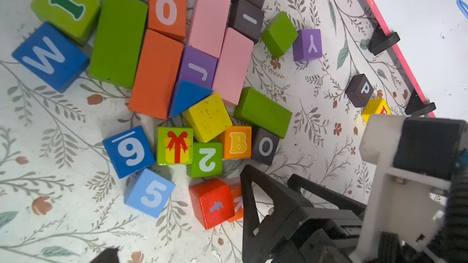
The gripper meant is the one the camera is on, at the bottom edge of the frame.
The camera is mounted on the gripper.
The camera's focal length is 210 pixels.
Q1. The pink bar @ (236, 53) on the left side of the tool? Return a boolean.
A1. false

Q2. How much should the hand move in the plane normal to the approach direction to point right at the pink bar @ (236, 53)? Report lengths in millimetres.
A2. 11 millimetres right, 66 millimetres up

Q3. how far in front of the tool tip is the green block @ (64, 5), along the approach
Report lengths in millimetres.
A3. 92 millimetres

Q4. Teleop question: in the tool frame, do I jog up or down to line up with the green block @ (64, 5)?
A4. up

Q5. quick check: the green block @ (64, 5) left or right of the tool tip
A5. left

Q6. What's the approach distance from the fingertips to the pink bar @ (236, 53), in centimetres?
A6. 14.5 centimetres

